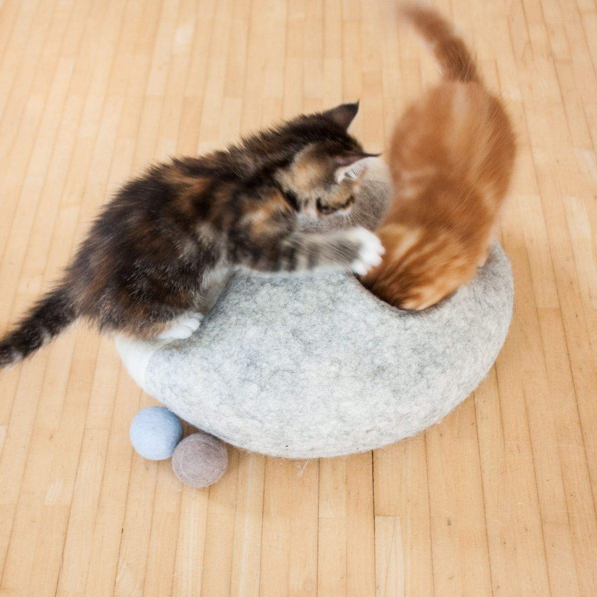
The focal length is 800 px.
- estimated depth of the gray felt cat cave at (326, 358): 72.5 cm.
- closest between the surface at (445, 295) and the surface at (539, 287): The surface at (445, 295).
- the blue felt ball at (155, 433) depth estimate: 81.4 cm.
- the gray-brown felt ball at (200, 459) distance from viewpoint: 79.2 cm.
- the surface at (546, 436) observed depth: 84.6 cm.
- the surface at (202, 385) z distance from camera: 73.8 cm.
